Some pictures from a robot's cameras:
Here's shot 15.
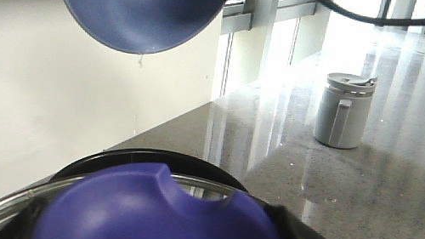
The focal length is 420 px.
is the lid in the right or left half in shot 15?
Right
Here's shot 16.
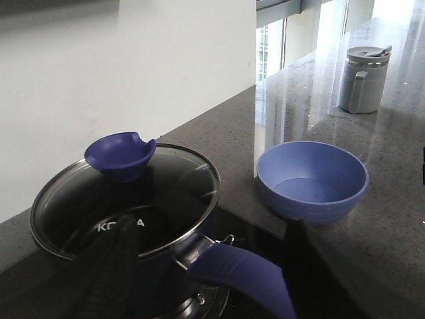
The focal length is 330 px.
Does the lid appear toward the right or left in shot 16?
Left
